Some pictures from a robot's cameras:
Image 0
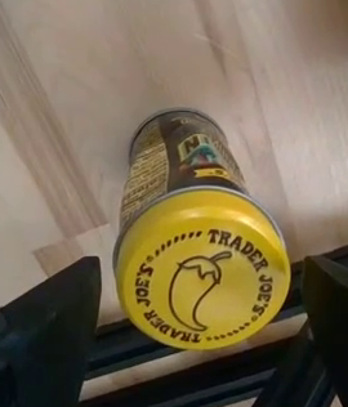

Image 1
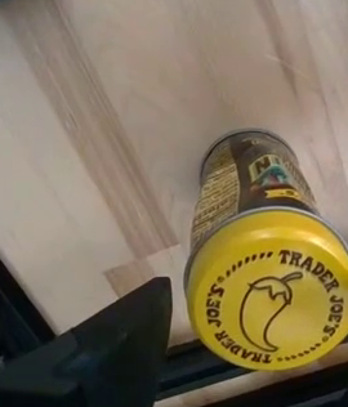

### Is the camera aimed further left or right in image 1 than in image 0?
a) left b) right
a) left

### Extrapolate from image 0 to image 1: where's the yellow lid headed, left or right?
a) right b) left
a) right

